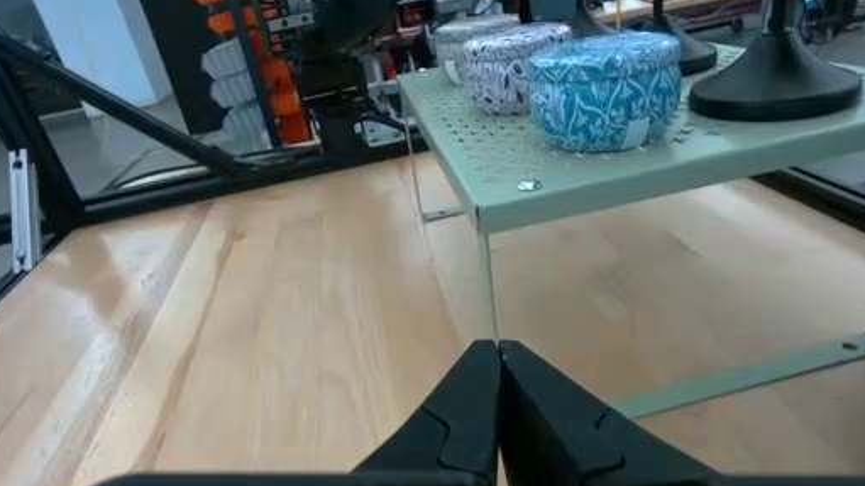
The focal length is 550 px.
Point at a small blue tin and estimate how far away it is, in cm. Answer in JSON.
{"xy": [608, 77], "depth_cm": 20.5}
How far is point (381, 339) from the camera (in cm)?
37.2
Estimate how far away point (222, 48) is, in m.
2.541
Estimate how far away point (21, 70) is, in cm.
59.9
